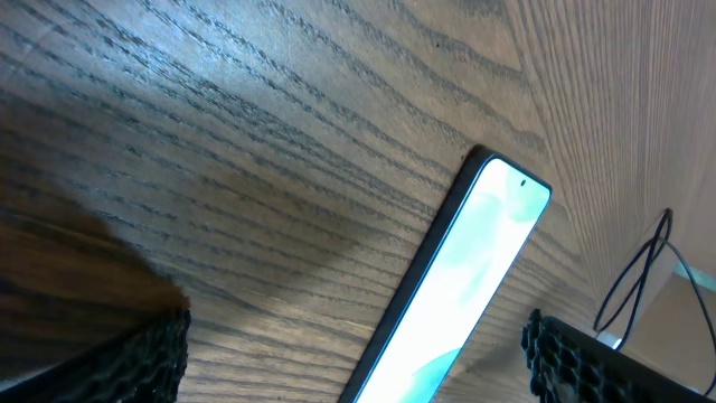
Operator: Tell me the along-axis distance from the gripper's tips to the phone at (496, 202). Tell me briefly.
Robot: The approach depth from the fingertips to the phone at (496, 202) is about 6.7 centimeters.
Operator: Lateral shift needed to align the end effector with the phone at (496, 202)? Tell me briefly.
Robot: The TCP must translate sideways to align with the phone at (496, 202), by 5.9 centimeters right.
